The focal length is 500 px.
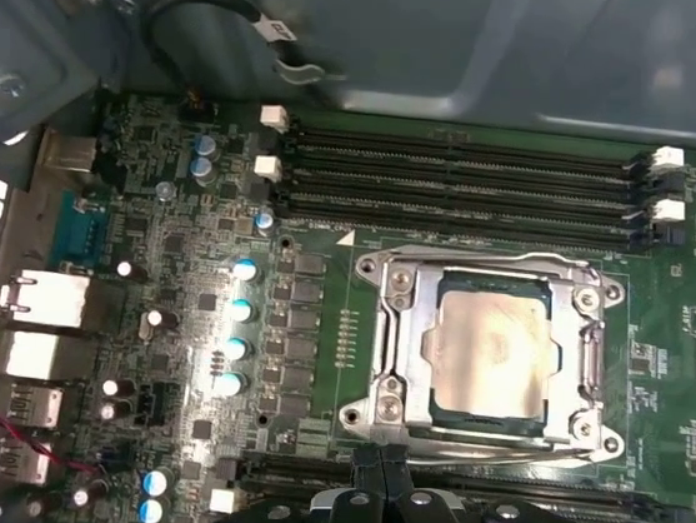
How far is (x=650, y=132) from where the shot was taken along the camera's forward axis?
7.67 inches

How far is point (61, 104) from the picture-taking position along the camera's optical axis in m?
0.149

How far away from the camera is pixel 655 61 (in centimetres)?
15.6

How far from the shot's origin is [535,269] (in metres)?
0.186

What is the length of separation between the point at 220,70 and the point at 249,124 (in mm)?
23

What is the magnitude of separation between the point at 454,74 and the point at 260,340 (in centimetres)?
11.9

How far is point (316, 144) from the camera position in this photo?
19.5cm

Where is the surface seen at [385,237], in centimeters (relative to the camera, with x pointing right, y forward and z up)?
(1.4, 19.2, 0.9)

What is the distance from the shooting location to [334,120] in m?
0.201

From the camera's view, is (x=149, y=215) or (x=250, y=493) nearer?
(x=250, y=493)

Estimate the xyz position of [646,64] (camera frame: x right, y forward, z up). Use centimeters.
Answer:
(9.5, 15.7, 6.2)

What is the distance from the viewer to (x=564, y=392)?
174mm

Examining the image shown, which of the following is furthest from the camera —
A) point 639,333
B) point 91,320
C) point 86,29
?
point 639,333

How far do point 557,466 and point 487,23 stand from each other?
15.0 cm

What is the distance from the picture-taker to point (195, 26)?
0.162 m

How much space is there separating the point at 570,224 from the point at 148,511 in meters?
0.184

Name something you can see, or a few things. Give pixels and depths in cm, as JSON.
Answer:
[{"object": "thin metal lever", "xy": [512, 458], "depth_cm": 17.4}, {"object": "cpu cover", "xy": [489, 270], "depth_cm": 18.6}]
